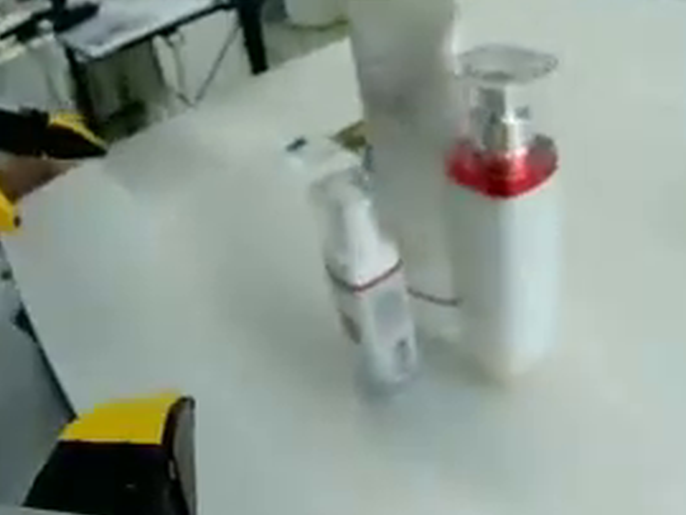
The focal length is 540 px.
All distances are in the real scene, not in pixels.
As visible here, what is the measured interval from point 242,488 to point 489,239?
0.174 metres

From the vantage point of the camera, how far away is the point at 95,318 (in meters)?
0.379

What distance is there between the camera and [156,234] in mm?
456

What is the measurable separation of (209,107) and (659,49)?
63.0 centimetres

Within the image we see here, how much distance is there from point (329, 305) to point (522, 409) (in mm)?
142

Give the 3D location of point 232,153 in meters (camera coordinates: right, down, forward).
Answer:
(-0.120, -0.106, 0.560)

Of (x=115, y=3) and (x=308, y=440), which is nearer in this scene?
(x=308, y=440)

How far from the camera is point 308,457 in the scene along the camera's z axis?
262mm

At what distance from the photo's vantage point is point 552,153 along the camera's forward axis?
20.1 cm

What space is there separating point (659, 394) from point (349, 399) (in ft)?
0.534

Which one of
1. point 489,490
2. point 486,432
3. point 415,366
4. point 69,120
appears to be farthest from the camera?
point 69,120

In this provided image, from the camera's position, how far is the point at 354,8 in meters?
0.218

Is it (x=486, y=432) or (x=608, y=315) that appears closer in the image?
(x=486, y=432)

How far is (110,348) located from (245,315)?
0.339 ft

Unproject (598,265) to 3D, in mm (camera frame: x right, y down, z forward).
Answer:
(164, 9, 321)

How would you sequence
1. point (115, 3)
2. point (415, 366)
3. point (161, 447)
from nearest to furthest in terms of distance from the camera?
point (161, 447) → point (415, 366) → point (115, 3)

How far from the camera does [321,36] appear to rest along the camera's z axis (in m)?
3.531

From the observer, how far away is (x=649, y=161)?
40.0 cm

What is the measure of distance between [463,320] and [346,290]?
7.1cm

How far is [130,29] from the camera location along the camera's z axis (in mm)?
646

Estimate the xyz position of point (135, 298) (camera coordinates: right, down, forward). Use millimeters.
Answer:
(-159, 35, 390)

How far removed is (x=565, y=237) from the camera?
350 millimetres

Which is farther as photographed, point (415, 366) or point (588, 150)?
point (588, 150)
